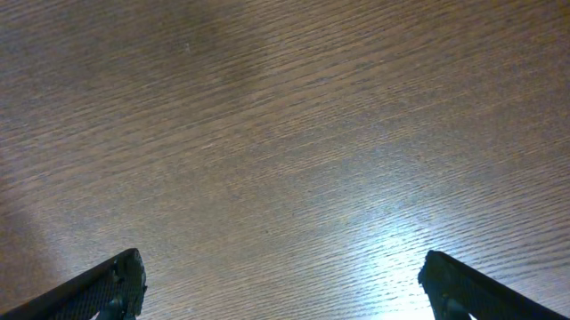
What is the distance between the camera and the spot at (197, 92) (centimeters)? 17.8
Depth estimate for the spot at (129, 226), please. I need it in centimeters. 19.2
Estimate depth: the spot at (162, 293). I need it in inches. 7.9
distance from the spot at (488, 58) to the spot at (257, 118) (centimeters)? 15.1
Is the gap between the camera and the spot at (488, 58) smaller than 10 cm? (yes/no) No.
